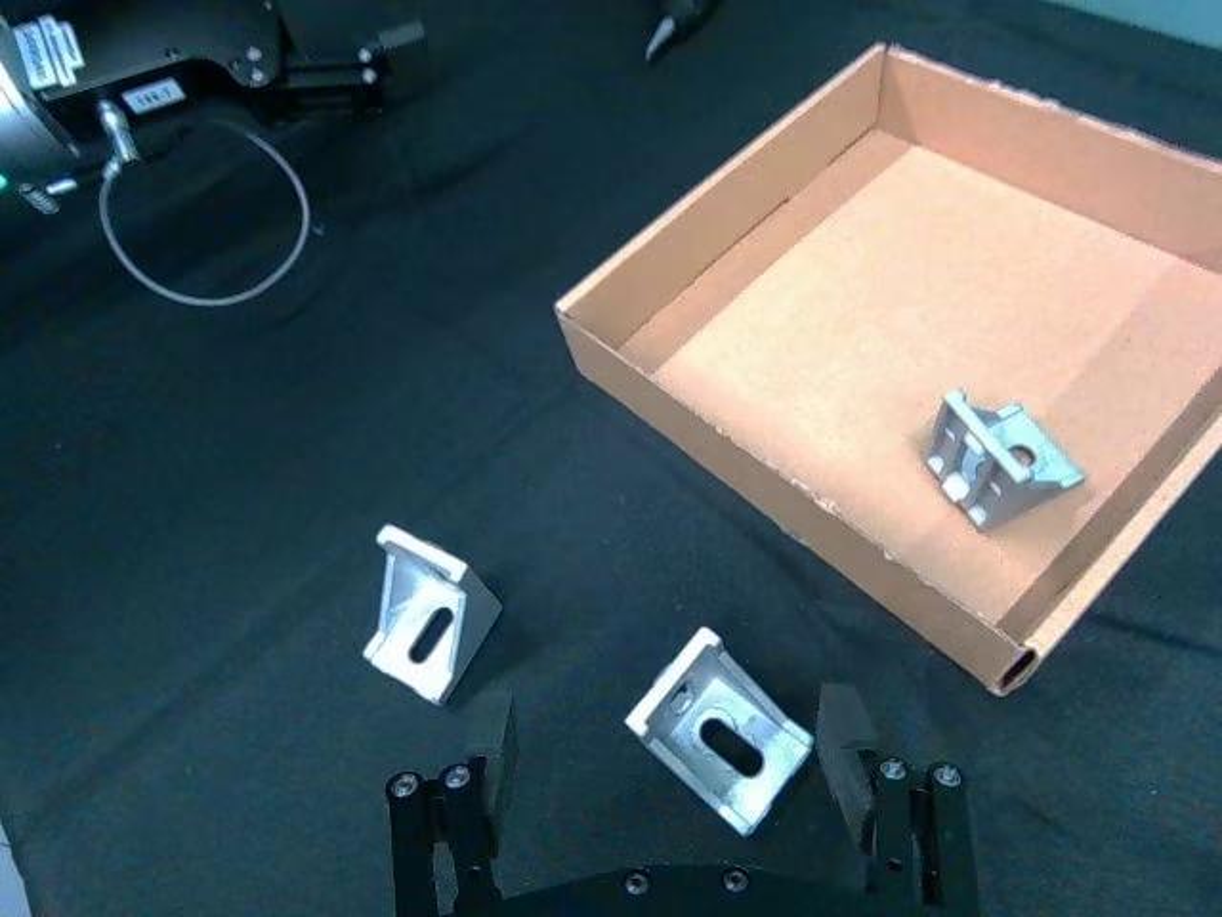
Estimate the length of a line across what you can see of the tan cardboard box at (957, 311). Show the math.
Real size ≈ 20.3 cm
Endpoints: (747, 148), (1184, 488)
Size in the image = √((1184 - 747)² + (488 - 148)²) = 554 px
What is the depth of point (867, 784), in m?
0.136
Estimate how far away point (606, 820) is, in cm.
22.9
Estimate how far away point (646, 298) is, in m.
0.318
